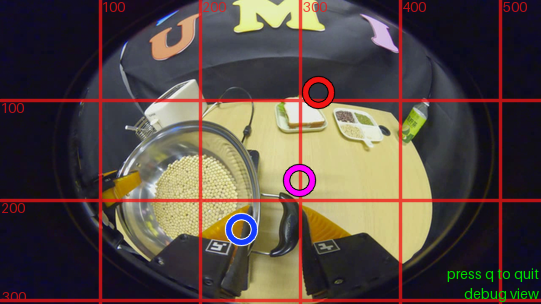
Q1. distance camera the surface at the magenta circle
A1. 29.4 cm.

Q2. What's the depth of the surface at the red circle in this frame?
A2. 54.2 cm.

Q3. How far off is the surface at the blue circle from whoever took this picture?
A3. 8.8 cm.

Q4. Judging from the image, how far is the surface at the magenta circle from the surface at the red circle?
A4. 48.8 cm.

